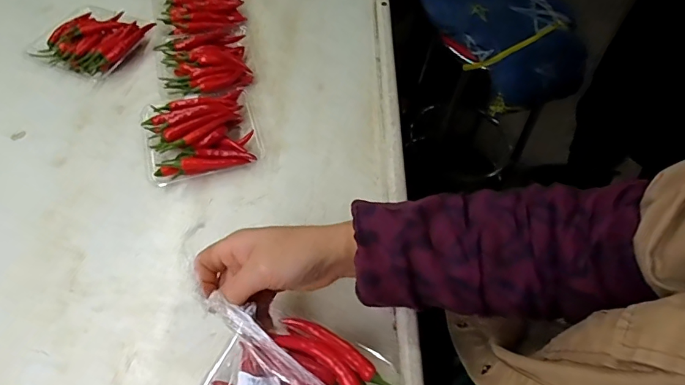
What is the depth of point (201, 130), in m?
0.49
